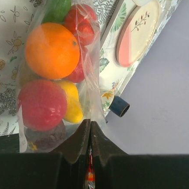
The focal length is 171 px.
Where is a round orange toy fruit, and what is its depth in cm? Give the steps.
Pixel: (52, 50)
Edge pixels: (34, 71), (70, 31)
Size in the image = sqrt((70 - 34)^2 + (71 - 31)^2) = 54 px
Physical size ≈ 6.8 cm
Distance from the camera = focal length * physical size / size in the image = 171 * 6.8 / 54 = 21.5 cm
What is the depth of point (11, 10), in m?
0.227
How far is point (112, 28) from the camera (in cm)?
41.9
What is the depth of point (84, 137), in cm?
10.1
